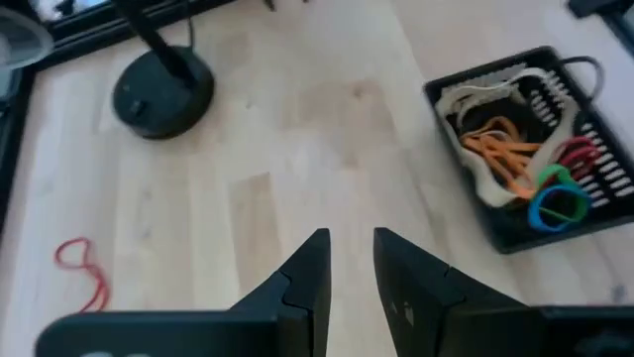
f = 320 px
(1) What's the approach distance from the fingertips to the small black slotted plastic bin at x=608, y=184? Reply in plain English.
Solution: The small black slotted plastic bin is 13.0 cm ahead.
(2) Before grasping the small black slotted plastic bin, does the gripper need to go left?
Solution: No.
